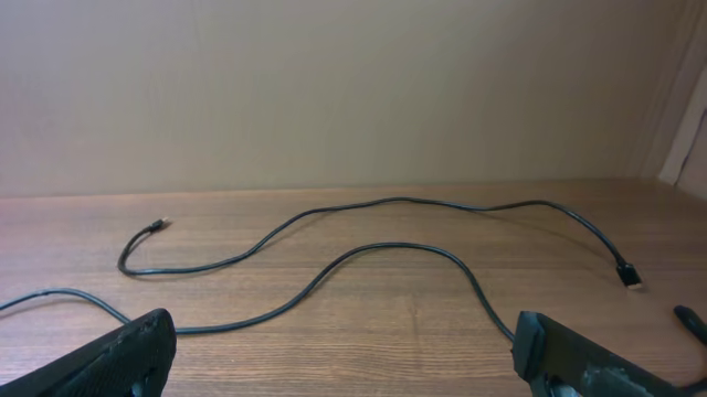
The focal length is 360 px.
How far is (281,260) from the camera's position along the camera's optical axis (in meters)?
0.440

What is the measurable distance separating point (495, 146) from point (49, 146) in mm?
764

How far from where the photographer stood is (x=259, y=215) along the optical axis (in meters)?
0.551

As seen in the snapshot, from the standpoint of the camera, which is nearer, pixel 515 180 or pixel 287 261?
pixel 287 261

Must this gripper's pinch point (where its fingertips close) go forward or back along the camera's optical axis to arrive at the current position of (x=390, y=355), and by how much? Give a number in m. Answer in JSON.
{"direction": "forward", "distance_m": 0.214}

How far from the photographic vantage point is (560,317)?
13.37 inches

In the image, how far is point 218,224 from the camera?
0.530 metres

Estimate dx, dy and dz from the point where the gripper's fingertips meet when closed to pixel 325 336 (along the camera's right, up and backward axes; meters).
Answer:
(-0.022, -0.094, -0.236)

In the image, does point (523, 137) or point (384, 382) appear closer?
point (384, 382)

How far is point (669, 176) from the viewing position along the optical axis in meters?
0.606

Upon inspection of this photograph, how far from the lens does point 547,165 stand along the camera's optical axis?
625mm

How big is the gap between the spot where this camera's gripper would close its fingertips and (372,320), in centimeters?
26.7

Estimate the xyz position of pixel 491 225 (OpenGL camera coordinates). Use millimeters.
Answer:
(197, -39, -498)

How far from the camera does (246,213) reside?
55.6 cm

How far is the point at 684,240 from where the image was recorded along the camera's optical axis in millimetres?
445

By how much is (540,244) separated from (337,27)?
1.357 feet

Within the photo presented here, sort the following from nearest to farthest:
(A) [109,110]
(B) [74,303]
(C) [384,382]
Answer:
(C) [384,382] < (B) [74,303] < (A) [109,110]

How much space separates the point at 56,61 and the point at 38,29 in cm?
4.6

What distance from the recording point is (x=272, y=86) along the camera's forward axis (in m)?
0.565

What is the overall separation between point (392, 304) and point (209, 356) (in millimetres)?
178

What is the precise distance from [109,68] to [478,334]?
0.633 meters

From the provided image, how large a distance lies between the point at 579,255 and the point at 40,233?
74.0cm

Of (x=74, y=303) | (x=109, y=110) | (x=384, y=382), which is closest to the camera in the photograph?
(x=384, y=382)

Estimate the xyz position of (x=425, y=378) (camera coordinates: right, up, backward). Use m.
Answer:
(0.061, -0.146, -0.286)

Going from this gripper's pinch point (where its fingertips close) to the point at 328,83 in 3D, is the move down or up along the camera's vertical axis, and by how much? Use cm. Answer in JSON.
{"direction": "up", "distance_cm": 21.6}

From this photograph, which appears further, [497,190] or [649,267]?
[497,190]

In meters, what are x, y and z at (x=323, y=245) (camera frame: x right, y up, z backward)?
(-0.035, -0.062, -0.467)
